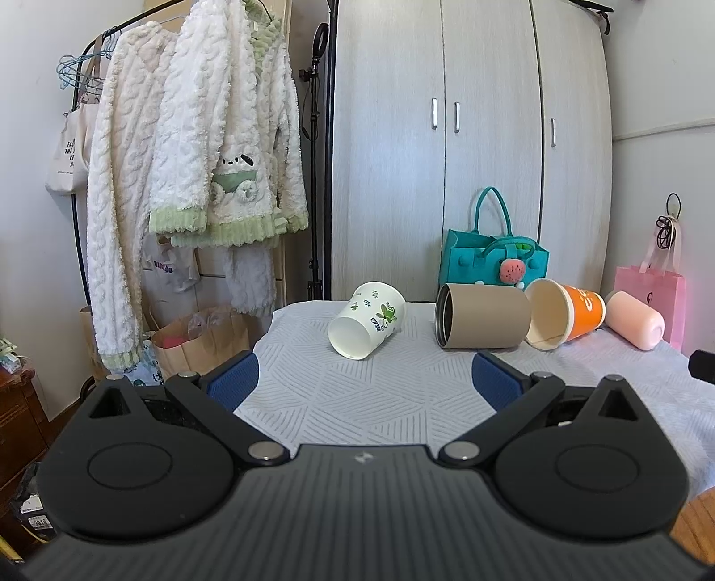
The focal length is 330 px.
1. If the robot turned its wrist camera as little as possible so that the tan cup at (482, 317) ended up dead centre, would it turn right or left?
right
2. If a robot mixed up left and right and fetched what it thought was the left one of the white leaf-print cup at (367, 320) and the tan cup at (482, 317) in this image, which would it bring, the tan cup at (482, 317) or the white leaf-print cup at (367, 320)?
the tan cup
